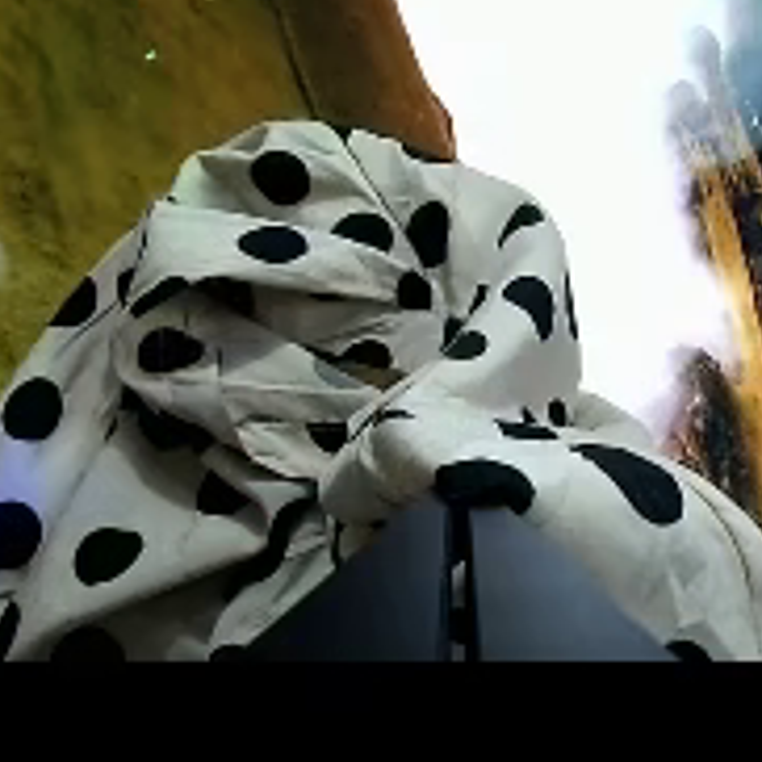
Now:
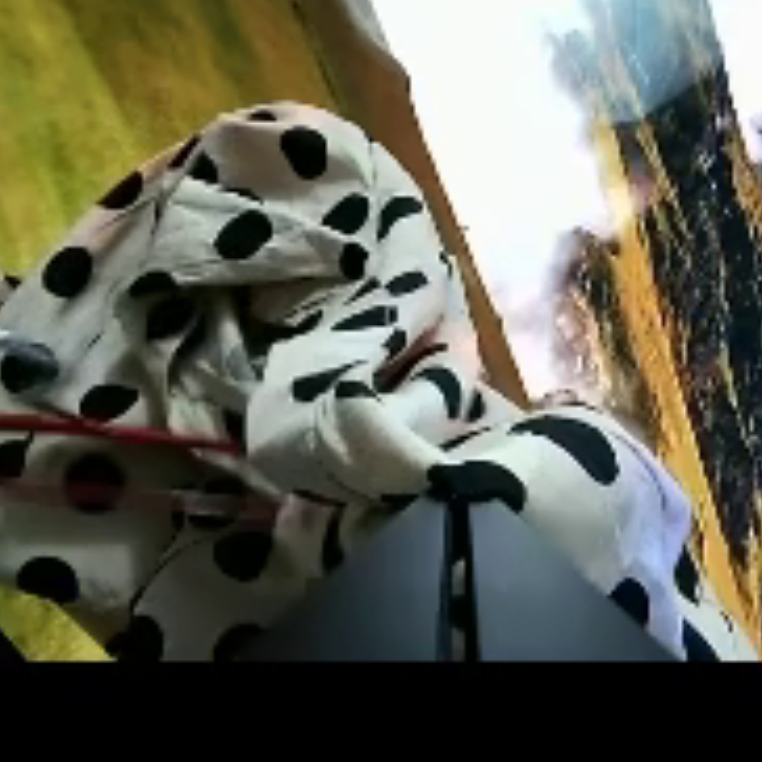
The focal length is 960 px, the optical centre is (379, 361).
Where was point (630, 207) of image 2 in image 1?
[755, 317]
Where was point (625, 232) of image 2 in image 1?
[751, 351]
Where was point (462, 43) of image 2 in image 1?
[540, 109]
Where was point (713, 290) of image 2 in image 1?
out of view
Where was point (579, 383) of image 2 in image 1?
hidden
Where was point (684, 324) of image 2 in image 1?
out of view
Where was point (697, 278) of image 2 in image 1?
out of view
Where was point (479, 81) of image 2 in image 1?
[560, 156]
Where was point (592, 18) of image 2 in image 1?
[703, 76]
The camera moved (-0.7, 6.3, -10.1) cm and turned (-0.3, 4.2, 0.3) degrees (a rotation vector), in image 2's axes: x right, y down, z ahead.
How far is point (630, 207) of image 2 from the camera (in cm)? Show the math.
Match in image 1: (755, 317)
Lens distortion: small
Corrected for the turn = (755, 317) rotated by (0.3, -4.2, -0.3) degrees = (676, 311)
Disparity in y = 311 - 207 = 104 px
Pixels from centre = 311 - 361 = -50 px
Depth = (focal length * move down - pixels from centre * move ahead) / disparity = (960 * 6.3 - (-50) * (-10.1)) / 104 = (6048 - 505) / 104 = 5543 / 104 = 53.3 cm
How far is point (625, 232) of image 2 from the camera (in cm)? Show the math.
Match in image 1: (751, 351)
Lens distortion: small
Corrected for the turn = (751, 351) rotated by (0.3, -4.2, -0.3) degrees = (672, 345)
Disparity in y = 345 - 232 = 113 px
Pixels from centre = 345 - 361 = -16 px
Depth = (focal length * move down - pixels from centre * move ahead) / disparity = (960 * 6.3 - (-16) * (-10.1)) / 113 = (6048 - 161.6) / 113 = 5886.4 / 113 = 52.1 cm
